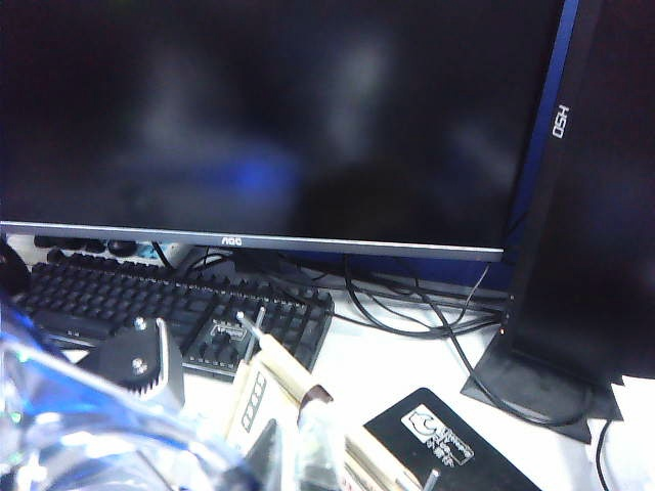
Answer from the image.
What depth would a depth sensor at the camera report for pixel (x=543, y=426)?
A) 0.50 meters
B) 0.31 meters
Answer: A)
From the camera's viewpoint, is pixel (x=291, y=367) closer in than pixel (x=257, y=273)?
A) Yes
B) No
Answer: A)
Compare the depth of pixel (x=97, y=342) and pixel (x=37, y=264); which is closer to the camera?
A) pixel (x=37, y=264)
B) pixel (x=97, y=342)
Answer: B)
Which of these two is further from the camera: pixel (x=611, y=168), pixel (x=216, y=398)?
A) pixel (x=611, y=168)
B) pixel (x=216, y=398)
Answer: B)
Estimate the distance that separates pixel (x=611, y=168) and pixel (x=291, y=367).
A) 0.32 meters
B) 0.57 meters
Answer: A)
